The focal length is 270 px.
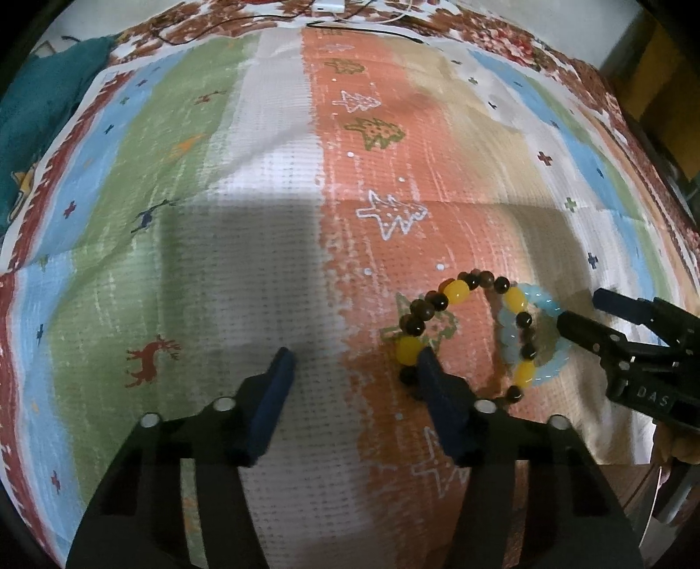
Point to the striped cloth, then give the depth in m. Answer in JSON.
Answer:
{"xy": [271, 210], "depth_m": 0.140}

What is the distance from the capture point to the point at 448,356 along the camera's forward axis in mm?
126

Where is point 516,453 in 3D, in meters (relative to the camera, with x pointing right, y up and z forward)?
(0.044, -0.044, 0.053)

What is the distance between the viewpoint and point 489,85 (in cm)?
26.9

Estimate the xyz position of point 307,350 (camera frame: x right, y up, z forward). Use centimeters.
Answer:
(-2.1, -2.8, 11.8)

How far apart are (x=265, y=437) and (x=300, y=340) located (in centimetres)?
5.2

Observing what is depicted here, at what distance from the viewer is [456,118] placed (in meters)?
0.20

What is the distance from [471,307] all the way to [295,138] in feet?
0.48

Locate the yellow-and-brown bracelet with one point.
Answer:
(455,301)

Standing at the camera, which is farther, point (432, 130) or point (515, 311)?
point (432, 130)

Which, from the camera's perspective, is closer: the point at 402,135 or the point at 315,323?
the point at 315,323

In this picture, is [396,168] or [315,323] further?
[396,168]

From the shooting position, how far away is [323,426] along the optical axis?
0.350 ft

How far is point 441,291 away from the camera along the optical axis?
13.5 cm

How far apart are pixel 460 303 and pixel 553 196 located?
6.51 inches

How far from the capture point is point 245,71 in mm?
201

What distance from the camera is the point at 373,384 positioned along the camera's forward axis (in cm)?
11.7

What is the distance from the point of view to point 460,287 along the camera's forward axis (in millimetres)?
135

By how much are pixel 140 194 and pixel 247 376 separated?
0.486 feet
